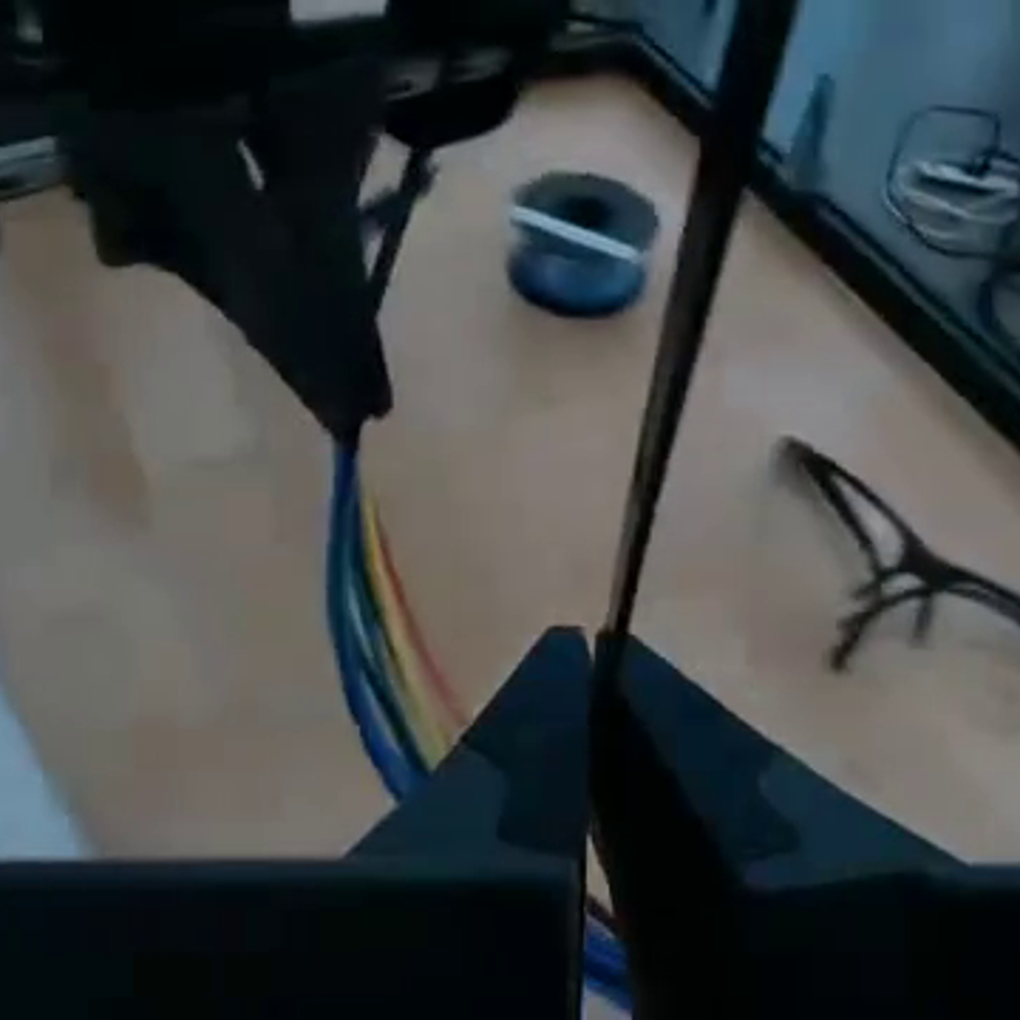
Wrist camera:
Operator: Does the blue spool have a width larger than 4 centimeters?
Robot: yes
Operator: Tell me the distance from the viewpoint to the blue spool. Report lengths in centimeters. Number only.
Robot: 41.3
